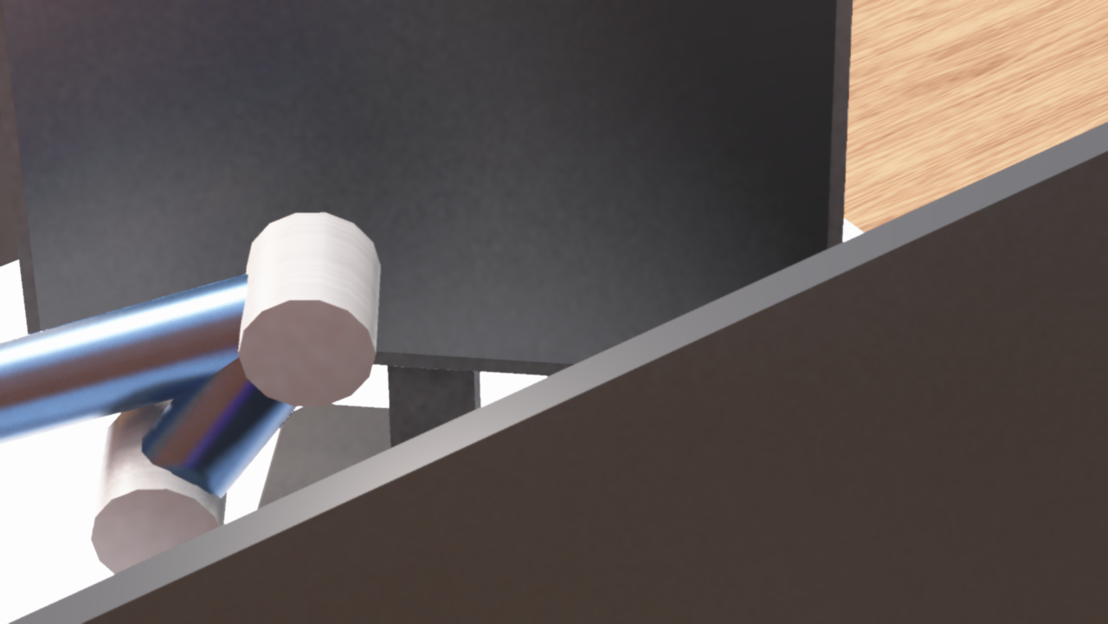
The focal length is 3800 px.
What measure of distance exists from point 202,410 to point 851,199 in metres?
2.23

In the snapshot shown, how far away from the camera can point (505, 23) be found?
7.208ft

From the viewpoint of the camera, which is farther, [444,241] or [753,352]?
[444,241]

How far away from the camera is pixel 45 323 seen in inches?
93.38

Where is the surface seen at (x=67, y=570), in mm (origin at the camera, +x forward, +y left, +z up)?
(2381, 305, -162)

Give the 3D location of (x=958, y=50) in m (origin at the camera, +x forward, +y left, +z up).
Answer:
(4.532, -0.483, 0.311)

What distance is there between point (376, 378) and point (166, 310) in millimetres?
419

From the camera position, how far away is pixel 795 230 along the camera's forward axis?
7.413ft

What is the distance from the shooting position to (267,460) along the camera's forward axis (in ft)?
8.09

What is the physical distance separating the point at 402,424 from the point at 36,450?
10.02 inches

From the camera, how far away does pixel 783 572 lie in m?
1.98

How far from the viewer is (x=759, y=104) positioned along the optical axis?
7.248 ft

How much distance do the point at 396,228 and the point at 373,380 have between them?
0.26 metres

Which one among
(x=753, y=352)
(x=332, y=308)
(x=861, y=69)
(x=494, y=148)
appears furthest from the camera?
(x=861, y=69)

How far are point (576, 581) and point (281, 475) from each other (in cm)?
59.2

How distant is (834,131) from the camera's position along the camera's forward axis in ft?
7.27

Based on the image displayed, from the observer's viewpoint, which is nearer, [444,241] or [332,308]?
[332,308]

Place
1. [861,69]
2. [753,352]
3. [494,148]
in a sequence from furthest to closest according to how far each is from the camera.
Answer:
[861,69]
[494,148]
[753,352]

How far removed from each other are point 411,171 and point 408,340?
0.418ft

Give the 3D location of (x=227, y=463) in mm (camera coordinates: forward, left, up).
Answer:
(2142, 184, -85)

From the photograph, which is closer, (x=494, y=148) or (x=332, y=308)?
(x=332, y=308)

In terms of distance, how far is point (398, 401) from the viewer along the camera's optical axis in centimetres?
238.8

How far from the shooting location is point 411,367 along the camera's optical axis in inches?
92.83
